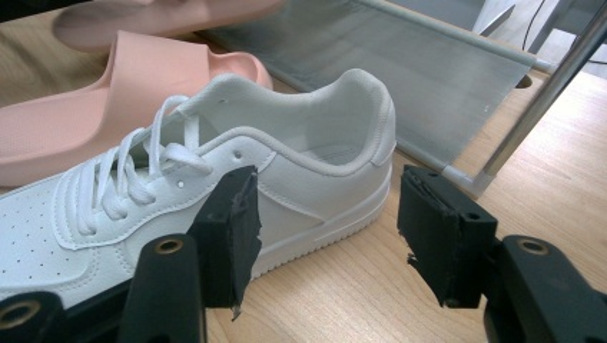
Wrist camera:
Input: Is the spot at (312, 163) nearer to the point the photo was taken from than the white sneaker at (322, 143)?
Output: yep
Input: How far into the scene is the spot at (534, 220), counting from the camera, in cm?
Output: 24.3 cm
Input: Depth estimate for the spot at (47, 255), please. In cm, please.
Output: 15.1 cm
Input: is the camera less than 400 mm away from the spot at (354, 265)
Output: yep
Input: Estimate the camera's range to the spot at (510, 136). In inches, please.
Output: 8.3 in
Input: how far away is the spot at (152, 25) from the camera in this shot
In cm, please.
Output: 32.9 cm
